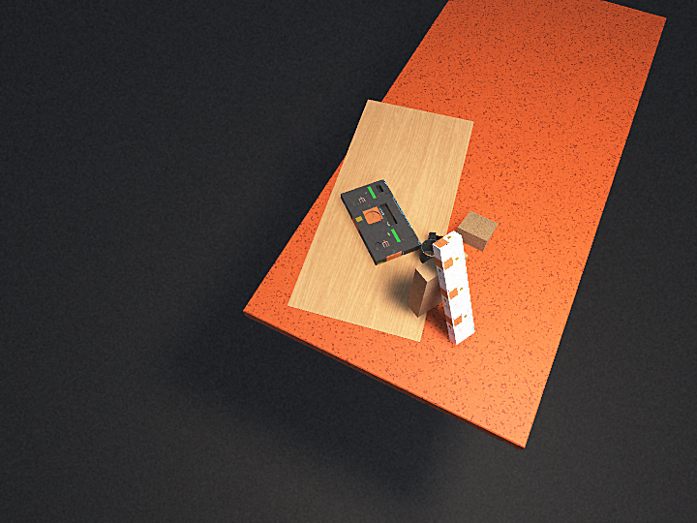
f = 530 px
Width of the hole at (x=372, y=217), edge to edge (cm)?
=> ~3.5 cm
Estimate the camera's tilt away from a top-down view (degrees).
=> ~30 deg
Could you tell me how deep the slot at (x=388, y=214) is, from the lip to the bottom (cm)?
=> ~1.2 cm
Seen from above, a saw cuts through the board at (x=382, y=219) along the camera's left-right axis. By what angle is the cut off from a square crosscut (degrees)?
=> ~22 deg
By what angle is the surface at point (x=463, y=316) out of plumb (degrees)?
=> ~24 deg
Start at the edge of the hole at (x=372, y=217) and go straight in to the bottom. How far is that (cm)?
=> ~0.5 cm
